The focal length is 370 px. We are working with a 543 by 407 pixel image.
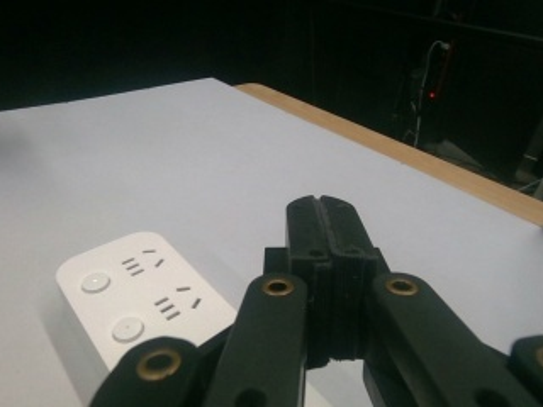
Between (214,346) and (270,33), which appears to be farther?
(270,33)

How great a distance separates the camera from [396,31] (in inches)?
60.30

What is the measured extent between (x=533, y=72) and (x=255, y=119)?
5.577ft

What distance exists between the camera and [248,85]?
742 millimetres

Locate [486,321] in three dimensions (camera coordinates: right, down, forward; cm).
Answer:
(15.4, 8.4, 26.0)

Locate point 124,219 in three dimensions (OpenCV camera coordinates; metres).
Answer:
(-0.127, 0.014, 0.321)

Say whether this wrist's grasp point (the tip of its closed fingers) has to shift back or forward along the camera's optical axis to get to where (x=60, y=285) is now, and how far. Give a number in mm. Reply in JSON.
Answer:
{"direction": "forward", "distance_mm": 104}

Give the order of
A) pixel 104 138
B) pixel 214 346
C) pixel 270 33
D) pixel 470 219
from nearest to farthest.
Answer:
pixel 214 346 < pixel 470 219 < pixel 104 138 < pixel 270 33

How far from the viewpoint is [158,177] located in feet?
1.260

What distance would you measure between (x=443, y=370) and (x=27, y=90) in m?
0.952

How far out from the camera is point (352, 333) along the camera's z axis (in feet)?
0.256

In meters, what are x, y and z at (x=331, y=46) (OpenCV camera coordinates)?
(0.254, -0.662, 1.546)

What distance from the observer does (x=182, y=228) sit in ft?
1.041

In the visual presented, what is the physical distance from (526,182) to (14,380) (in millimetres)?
2182

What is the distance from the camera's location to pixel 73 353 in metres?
0.214

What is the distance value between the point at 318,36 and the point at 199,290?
1516 millimetres

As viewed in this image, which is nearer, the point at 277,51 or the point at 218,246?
the point at 218,246

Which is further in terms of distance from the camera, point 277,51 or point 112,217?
point 277,51

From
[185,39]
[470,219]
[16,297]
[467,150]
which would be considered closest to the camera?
[16,297]

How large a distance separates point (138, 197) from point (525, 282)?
346 mm

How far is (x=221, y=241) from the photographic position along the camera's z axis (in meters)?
0.307

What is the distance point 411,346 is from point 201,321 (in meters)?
0.164

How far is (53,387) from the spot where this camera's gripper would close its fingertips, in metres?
0.178

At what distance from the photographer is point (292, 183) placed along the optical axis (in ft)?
1.288

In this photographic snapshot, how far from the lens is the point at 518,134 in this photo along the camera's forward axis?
175.4cm

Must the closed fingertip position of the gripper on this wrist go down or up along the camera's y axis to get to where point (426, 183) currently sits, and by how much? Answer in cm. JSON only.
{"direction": "up", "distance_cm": 2.9}

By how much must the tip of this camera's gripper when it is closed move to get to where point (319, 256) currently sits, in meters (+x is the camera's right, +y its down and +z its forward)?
(-0.001, 0.005, -0.035)
